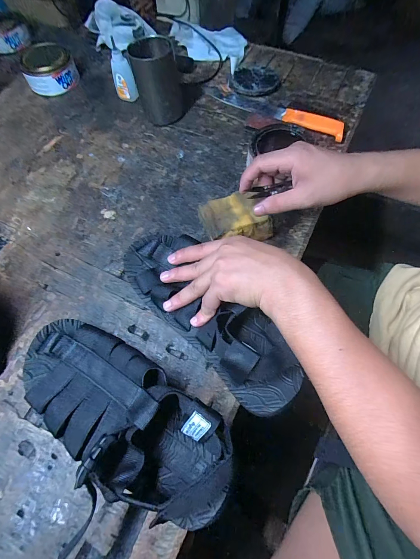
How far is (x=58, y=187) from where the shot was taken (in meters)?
0.460

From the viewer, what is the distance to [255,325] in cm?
34.4

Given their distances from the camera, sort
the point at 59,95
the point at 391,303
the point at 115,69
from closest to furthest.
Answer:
the point at 391,303
the point at 115,69
the point at 59,95

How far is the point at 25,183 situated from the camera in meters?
0.461

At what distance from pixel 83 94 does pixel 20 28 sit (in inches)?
8.60

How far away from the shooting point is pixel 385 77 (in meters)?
0.558

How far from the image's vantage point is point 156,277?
35.6 centimetres

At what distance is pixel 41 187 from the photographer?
45.8cm

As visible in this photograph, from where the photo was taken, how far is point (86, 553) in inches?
10.77

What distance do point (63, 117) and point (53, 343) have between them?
1.455ft

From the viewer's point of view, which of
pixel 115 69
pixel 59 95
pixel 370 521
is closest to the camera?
pixel 370 521

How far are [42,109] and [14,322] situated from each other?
41.9cm

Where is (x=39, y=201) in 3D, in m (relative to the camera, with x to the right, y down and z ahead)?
(-0.276, -0.127, 0.448)

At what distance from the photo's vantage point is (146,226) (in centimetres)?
43.1

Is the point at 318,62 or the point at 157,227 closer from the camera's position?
the point at 157,227

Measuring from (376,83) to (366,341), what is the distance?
1.964 feet

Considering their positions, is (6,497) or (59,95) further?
(59,95)

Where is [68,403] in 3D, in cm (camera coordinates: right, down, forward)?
(-15.2, 13.3, 29.7)

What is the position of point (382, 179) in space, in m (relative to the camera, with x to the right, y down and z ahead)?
(0.190, -0.110, 0.304)

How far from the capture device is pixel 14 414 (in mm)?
325

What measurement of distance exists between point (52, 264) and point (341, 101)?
0.597 meters

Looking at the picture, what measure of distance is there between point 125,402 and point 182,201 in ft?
1.005

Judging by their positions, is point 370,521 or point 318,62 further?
point 318,62
